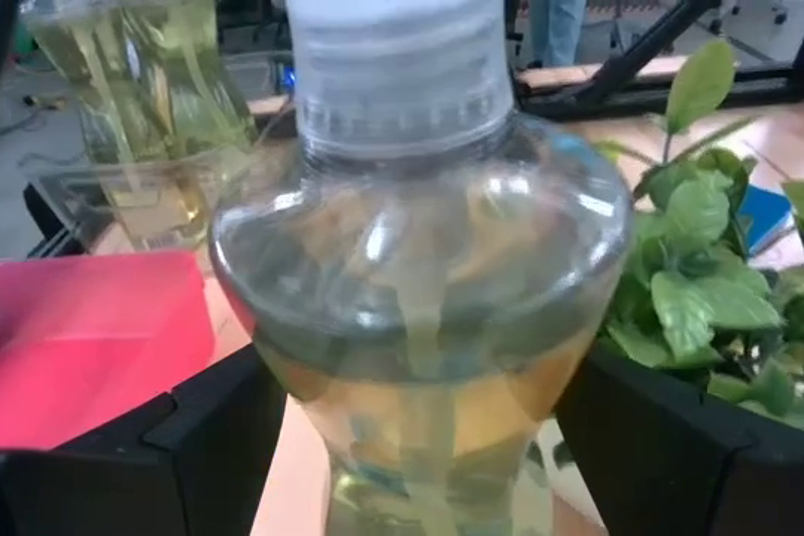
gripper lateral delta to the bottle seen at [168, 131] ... left 18 centimetres
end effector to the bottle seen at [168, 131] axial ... 30 centimetres
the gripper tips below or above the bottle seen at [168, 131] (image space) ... below
